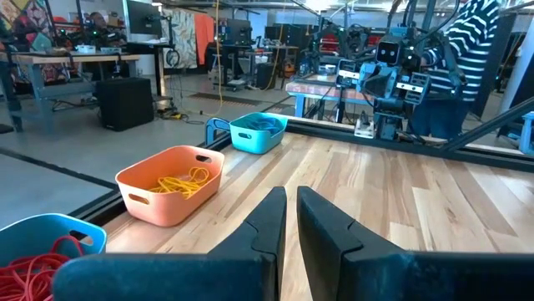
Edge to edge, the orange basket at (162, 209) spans 15.4 centimetres.
